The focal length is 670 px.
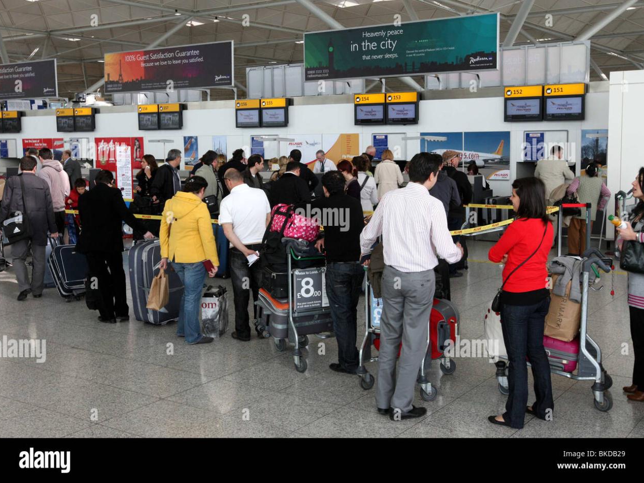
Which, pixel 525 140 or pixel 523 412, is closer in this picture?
pixel 523 412

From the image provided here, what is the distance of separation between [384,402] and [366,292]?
36.8 inches

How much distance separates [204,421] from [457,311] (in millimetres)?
2058

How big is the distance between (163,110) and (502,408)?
14154mm

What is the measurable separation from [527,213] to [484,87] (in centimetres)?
975

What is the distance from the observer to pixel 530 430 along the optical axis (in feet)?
13.7

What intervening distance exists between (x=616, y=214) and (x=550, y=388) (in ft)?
24.4

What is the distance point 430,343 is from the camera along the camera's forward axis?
4.88 metres

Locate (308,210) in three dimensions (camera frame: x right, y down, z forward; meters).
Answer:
(-0.11, -0.25, 5.32)

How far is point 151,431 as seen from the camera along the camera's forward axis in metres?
4.22

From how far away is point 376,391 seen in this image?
4.57 metres

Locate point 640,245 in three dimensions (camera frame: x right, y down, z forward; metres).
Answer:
(2.09, 0.03, 4.41)

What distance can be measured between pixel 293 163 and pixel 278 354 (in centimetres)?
242

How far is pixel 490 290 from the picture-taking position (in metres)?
8.34

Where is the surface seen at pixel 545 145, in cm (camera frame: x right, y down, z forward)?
(414, -178, 1244)

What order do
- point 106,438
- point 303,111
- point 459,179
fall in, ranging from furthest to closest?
1. point 303,111
2. point 459,179
3. point 106,438

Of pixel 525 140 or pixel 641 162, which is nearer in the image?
pixel 641 162

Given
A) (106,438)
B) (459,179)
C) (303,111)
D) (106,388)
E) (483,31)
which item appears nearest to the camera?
(106,438)

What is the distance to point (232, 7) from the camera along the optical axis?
74.4 feet

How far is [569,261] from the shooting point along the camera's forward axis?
177 inches

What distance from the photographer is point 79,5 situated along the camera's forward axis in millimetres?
24082

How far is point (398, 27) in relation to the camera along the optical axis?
13.3 meters

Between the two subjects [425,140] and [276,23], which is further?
[276,23]
